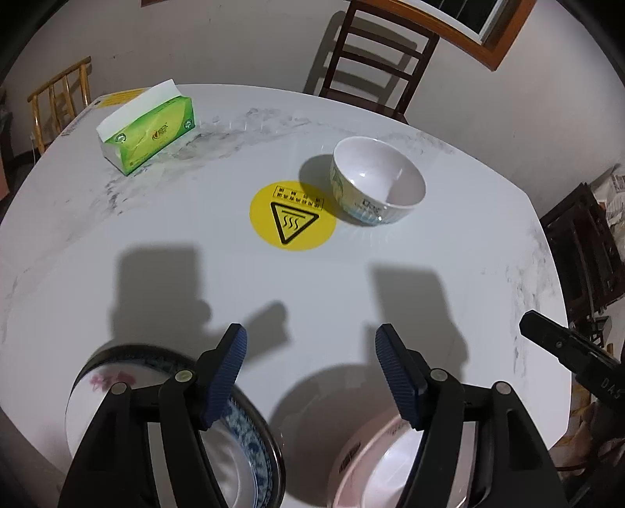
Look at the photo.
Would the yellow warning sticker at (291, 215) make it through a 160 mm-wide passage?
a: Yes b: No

a

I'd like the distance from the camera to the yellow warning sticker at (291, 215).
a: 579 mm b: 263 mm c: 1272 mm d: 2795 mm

b

